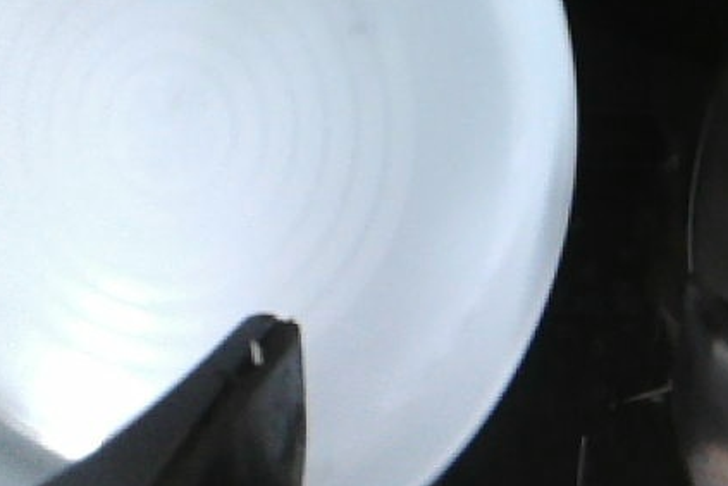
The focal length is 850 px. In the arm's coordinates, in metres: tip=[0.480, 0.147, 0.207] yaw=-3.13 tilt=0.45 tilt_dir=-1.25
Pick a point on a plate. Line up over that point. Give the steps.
Plate: at (246, 47)
Spot straight below the gripper: (527, 318)
Offset right in the picture ≈ -0.061 m
Offset up in the picture ≈ 0.059 m
Picture right, in the arm's axes = (cos(yaw), sin(yaw)) = (cos(-3.13), sin(-3.13)) = (-1.000, -0.012)
Picture up, in the arm's axes = (-sin(yaw), cos(yaw)) = (0.012, -1.000)
Move = offset right * picture right + offset up * picture up = -0.061 * (-1.000, -0.012) + 0.059 * (0.012, -1.000) = (0.062, -0.058) m
New position = tip + move = (0.480, 0.147) + (0.062, -0.058) = (0.542, 0.089) m
Distance to move = sqrt(0.062^2 + (-0.058)^2) = 0.085 m
Lined up already (within 0.02 m)? 0.085 >= 0.02, so no
